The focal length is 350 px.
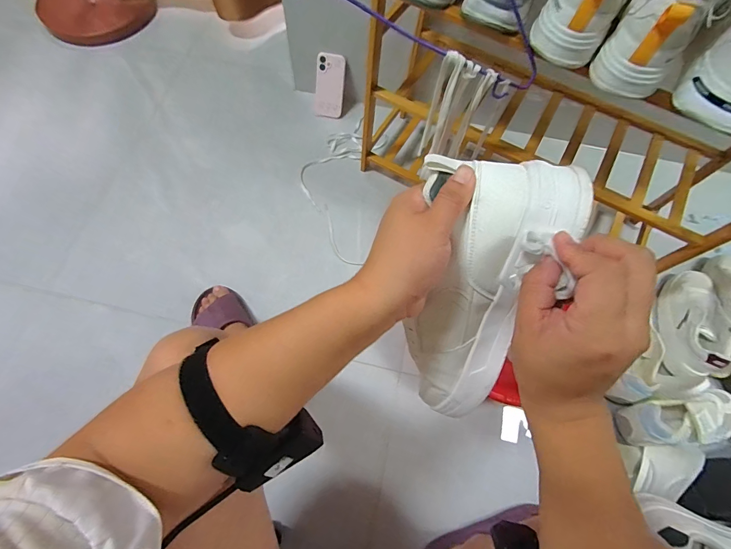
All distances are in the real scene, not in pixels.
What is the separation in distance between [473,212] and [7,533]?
30.3 centimetres

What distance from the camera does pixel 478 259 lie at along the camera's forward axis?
25.7 cm

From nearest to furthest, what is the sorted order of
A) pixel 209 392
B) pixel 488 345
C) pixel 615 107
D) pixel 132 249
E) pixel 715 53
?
pixel 209 392, pixel 488 345, pixel 715 53, pixel 615 107, pixel 132 249

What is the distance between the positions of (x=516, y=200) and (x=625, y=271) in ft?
0.256

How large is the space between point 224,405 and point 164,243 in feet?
2.571

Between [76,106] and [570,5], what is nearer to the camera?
[570,5]

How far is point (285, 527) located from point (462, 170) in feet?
2.251

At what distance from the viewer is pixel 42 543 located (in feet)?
0.523

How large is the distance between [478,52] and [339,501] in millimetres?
979

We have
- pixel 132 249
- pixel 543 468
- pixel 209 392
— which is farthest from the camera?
pixel 132 249

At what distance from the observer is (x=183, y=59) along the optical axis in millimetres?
1080

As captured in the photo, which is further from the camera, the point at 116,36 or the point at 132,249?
the point at 116,36

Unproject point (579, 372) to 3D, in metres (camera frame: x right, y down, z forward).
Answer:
(0.125, 0.057, 0.207)

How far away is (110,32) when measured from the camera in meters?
1.149

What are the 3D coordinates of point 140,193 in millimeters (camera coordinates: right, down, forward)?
(-568, -205, 879)

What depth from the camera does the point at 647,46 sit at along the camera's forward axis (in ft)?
1.341

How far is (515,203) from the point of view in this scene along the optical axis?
0.241 m

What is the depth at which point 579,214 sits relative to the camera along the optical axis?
0.236m

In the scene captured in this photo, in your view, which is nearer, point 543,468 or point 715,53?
point 543,468

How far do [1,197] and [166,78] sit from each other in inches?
21.80

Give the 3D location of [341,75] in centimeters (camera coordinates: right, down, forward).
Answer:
(-6.6, -54.0, 95.5)

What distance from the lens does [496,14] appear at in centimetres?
48.9

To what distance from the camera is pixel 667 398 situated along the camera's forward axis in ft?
2.242
